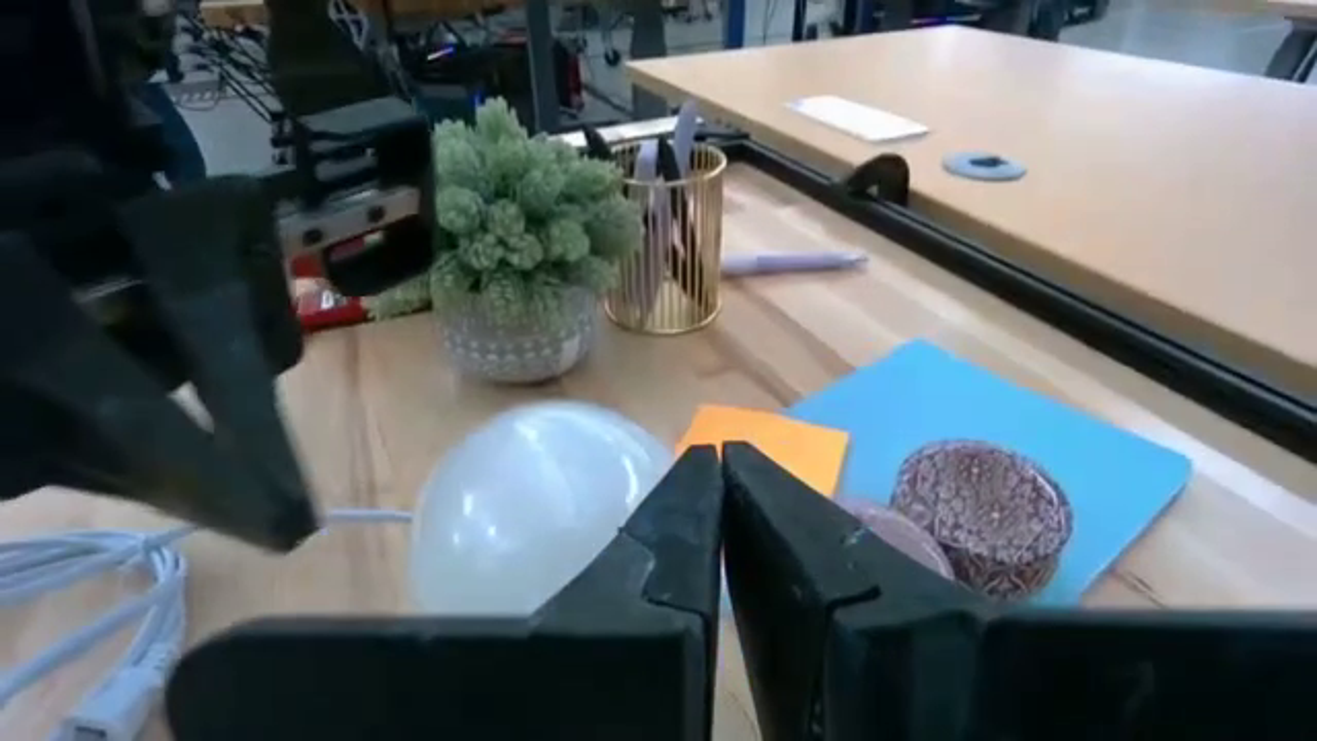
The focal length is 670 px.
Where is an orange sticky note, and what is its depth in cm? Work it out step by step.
Location: (807, 445)
Edges: (692, 423), (841, 465)
Apparent span = √((841 - 692)² + (465 - 423)²) = 155 px
True span ≈ 7.5 cm
Depth = focal length × true span / apparent span = 670 × 7.5 / 155 = 32.4 cm
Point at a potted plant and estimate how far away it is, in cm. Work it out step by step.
Location: (538, 219)
Edges: (454, 358), (559, 142)
Apparent span = √((559 - 454)² + (358 - 142)²) = 240 px
True span ≈ 12.9 cm
Depth = focal length × true span / apparent span = 670 × 12.9 / 240 = 36.0 cm
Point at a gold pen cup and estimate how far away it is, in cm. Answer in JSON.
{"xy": [665, 301], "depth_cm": 42.4}
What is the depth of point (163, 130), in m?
0.16
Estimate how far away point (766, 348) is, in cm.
41.3
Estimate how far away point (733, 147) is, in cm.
68.7
